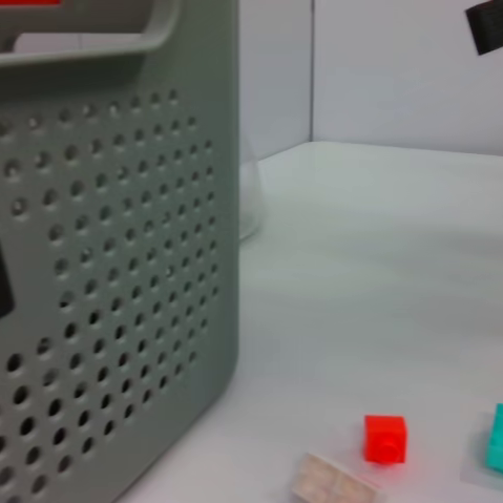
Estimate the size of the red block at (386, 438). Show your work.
True size ≈ 1.8 cm
Opposite edges: (386, 416), (386, 464)
Size in the image = 464 − 416 = 48 px
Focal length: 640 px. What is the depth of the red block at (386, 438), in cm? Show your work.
Distance from the camera = focal length × true size ÷ size in the image = 640 × 1.8 ÷ 48 = 24.0 cm
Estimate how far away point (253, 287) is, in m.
0.415
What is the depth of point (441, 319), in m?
0.367
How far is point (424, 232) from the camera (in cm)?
50.5
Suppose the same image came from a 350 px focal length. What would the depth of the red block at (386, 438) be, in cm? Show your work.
Distance from the camera = focal length × true size ÷ size in the image = 350 × 1.8 ÷ 48 = 13.1 cm
